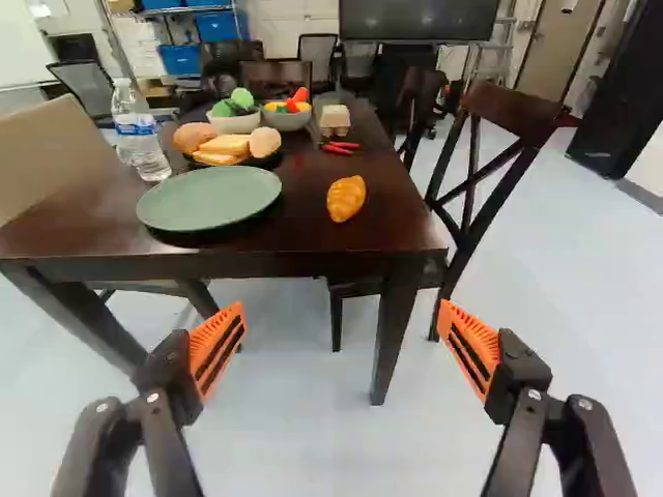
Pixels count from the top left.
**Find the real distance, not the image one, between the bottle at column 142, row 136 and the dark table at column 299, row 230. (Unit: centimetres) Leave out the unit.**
37.4

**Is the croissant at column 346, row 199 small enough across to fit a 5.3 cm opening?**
no

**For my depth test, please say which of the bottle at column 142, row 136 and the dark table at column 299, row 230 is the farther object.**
bottle

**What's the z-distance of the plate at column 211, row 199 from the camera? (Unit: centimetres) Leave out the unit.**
45.4

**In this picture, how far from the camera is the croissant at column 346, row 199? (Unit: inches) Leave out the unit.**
16.2

